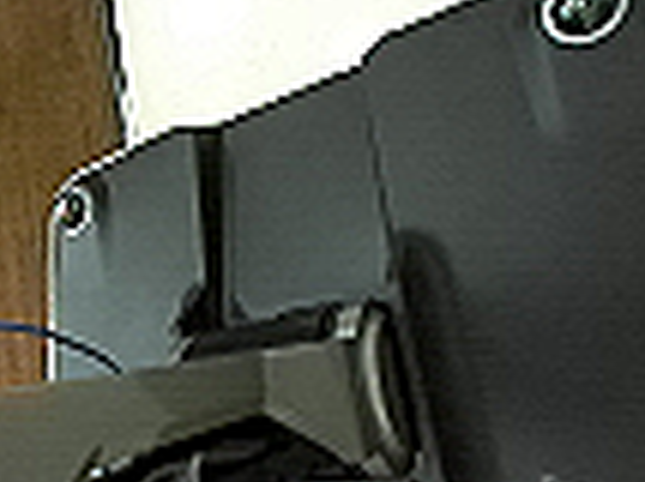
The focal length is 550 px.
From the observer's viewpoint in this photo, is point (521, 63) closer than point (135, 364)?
Yes

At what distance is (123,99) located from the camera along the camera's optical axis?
98.5 cm

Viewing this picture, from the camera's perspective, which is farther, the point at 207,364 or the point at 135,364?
the point at 135,364

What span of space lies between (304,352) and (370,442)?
7.4cm

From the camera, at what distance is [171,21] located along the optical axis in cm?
96.0

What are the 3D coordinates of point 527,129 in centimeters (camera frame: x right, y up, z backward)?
(15.1, 8.3, -41.6)

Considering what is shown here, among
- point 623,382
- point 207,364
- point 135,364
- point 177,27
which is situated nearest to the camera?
point 207,364

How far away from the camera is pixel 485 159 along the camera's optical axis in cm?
42.3

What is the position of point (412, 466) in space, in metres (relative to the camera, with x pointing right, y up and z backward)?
(0.061, -0.155, -0.374)

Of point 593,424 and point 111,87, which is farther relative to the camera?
point 111,87

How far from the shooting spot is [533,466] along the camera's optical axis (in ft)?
1.229

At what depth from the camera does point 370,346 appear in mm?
355

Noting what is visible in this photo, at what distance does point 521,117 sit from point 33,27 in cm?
114.1

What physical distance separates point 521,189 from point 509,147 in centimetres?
3.4

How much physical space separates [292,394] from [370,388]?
64 millimetres

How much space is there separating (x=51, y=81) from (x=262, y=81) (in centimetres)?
54.3

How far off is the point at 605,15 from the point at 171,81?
726 mm

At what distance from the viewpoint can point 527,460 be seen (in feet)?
1.235

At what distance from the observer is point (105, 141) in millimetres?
1029

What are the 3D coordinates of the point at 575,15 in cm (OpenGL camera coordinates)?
(17.9, 16.1, -40.3)

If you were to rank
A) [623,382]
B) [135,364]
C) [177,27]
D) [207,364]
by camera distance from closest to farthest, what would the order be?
[207,364] → [623,382] → [135,364] → [177,27]

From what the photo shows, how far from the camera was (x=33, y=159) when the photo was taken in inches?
43.92

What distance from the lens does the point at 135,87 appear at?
97.8 centimetres
